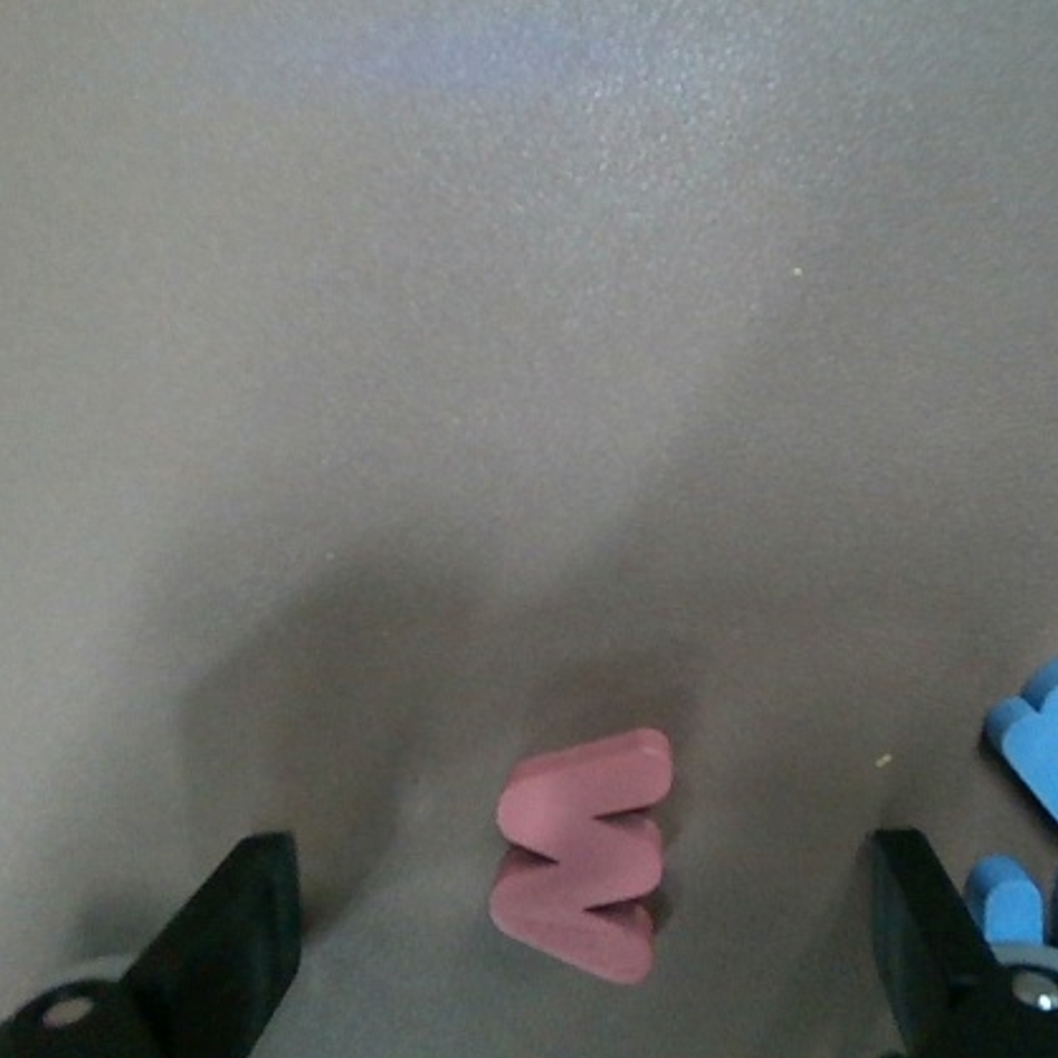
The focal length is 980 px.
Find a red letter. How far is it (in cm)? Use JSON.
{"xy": [585, 856], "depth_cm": 14.1}
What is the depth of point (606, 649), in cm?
14.2
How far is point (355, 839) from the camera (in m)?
0.145
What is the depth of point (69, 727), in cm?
14.3
